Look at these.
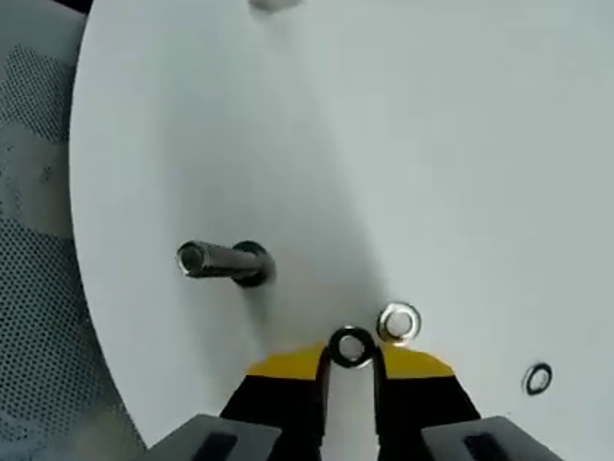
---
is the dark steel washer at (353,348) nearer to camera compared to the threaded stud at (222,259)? nope
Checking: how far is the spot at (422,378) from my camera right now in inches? 3.1in
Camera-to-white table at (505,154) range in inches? 5.2in
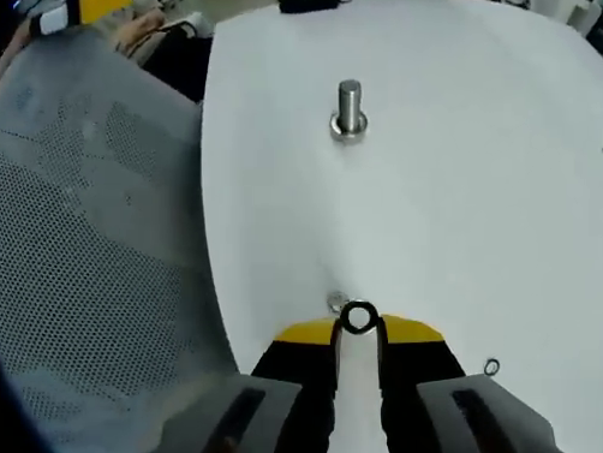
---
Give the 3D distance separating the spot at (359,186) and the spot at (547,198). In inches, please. 9.1in
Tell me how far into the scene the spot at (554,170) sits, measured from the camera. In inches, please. 7.8in
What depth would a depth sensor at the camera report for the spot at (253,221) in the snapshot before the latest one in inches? 5.4in
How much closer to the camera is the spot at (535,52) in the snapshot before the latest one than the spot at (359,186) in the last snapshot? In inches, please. 3.6in
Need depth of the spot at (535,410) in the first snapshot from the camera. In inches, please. 4.5in
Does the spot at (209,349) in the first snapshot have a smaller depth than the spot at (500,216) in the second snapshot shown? yep
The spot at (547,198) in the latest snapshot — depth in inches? 7.5in
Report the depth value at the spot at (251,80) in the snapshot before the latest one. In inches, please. 5.9in
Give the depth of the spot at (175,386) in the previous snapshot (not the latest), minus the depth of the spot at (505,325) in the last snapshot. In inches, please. -1.5in
